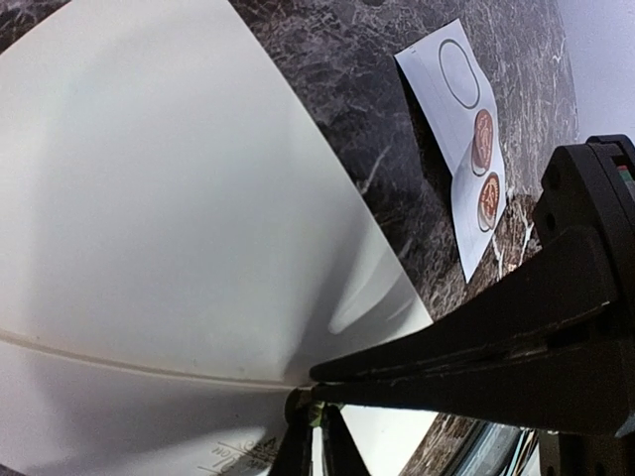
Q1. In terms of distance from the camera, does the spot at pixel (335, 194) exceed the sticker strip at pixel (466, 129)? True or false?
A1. false

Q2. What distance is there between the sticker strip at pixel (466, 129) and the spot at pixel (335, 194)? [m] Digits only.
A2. 0.078

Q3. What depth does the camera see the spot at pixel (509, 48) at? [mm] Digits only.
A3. 177

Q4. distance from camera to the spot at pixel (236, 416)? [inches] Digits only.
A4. 3.2

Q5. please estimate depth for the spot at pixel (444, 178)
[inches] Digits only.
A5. 5.1

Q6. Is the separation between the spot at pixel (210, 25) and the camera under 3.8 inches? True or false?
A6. true

